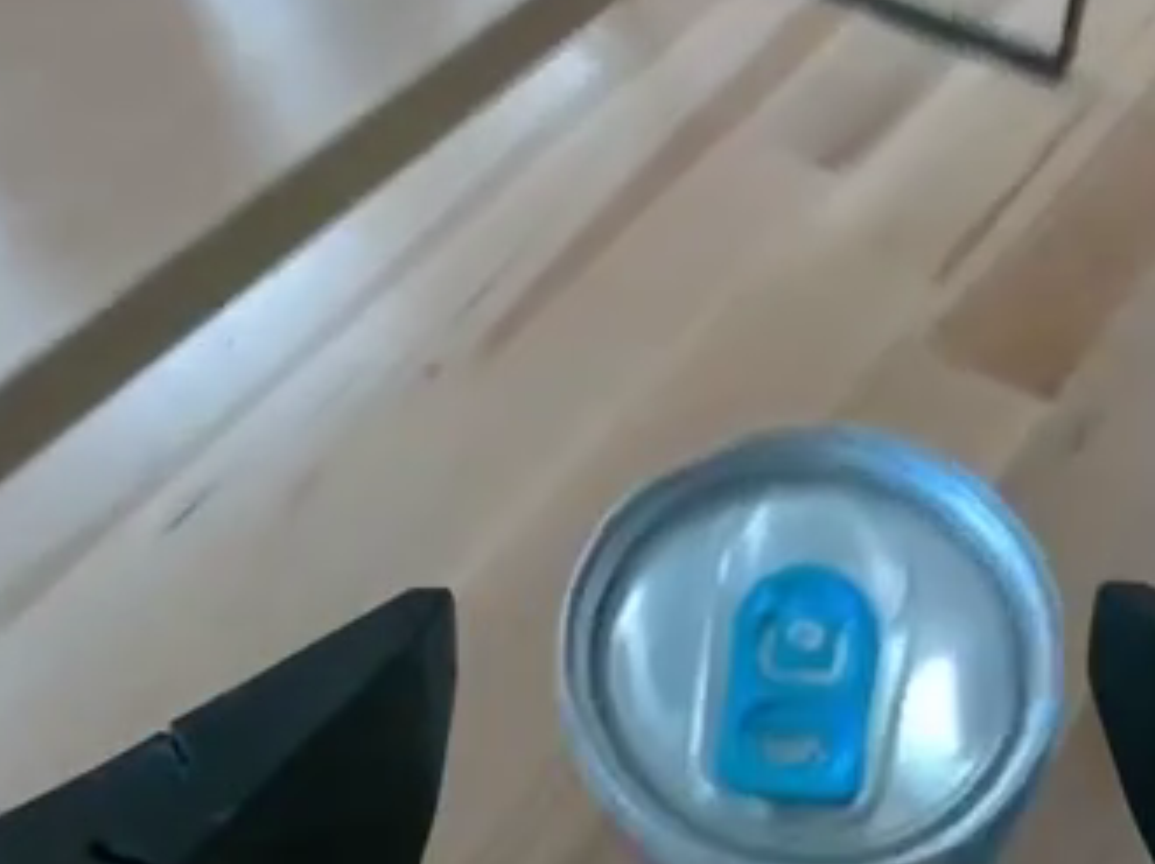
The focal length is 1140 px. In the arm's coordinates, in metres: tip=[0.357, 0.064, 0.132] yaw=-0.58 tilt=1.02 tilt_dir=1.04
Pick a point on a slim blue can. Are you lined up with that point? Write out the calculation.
Slim blue can: pixel (817, 694)
Spot straight below the gripper: (784, 654)
Gap right in the picture ~ 0.003 m
Gap up in the picture ~ -0.004 m
Picture right, in the arm's axes = (cos(yaw), sin(yaw)) = (cos(-0.58), sin(-0.58)) = (0.836, -0.548)
Picture up, in the arm's axes = (-sin(yaw), cos(yaw)) = (0.548, 0.836)
Move = gap right * picture right + gap up * picture up = 0.003 * (0.836, -0.548) + (-0.004) * (0.548, 0.836) = (0.000, -0.005) m
New position = tip + move = (0.357, 0.064) + (0.000, -0.005) = (0.357, 0.059) m
Length of the move = sqrt(0.000**2 + (-0.005)**2) = 0.005 m
Lined up (within 0.02 m)? 0.005 < 0.02, so yes
